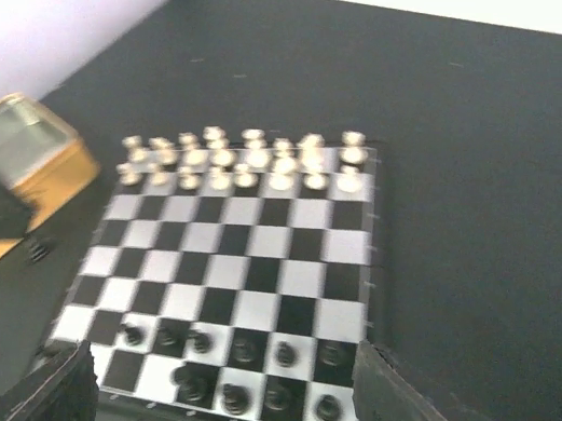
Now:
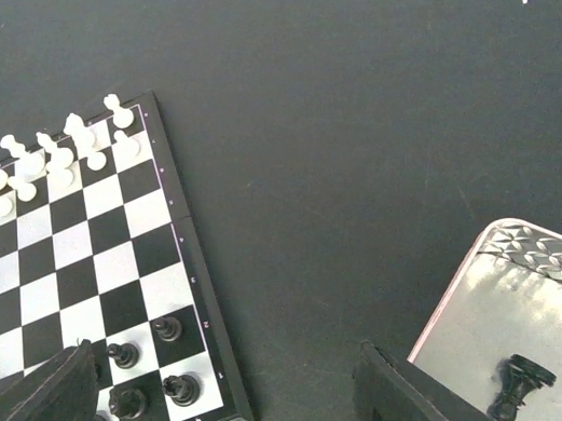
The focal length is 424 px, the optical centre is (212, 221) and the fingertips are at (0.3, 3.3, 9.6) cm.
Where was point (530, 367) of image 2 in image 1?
out of view
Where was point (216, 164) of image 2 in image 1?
[425, 233]
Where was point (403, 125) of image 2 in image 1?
out of view
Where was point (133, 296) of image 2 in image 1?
[310, 310]
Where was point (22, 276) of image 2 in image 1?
[218, 247]
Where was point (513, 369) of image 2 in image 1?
out of view
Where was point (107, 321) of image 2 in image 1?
[280, 319]
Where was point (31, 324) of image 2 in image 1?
[214, 289]
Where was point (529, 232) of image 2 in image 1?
out of view
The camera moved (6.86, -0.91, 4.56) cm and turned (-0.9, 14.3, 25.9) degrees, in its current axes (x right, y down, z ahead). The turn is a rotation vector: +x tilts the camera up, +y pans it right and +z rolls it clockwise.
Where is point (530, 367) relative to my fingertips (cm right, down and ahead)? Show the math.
In image 1: out of view, so can't triangulate
Estimated depth ≈ 21.0 cm
Right of the camera ≈ 16.0 cm
Down from the camera ≈ 7.4 cm
Offset = (right, down, depth) - fingertips = (16.0, 7.4, 21.0) - (0.3, 3.3, 9.6) = (15.7, 4.1, 11.4) cm
Between the fingers? no
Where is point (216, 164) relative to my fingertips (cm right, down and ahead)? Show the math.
In image 1: (425, 233)
Lens distortion: small
Without the rotation = (425, 233) rotated by (0.9, -14.3, -25.9) degrees = (293, 162)
Parallax in x = 293 - 216 = 77 px
Pixels from centre = 293 - 212 = 81 px
Depth = (focal length × move right - pixels from centre × move ahead) / parallax = (424 × 6.86 - 81 × 4.56) / 77 = (2908.64 - 369.36) / 77 = 2539.28 / 77 = 33.0 cm
Right of the camera = (x - centre x) × depth / focal length = (216 - 212) × 33.0 / 424 = 0.3 cm
Down from the camera = (y - centre y) × depth / focal length = (164 - 221) × 33.0 / 424 = -4.4 cm
Offset = (right, down, depth) - fingertips = (0.3, -4.4, 33.0) - (0.3, 3.3, 9.6) = (0.0, -7.7, 23.4) cm
Between the fingers? no
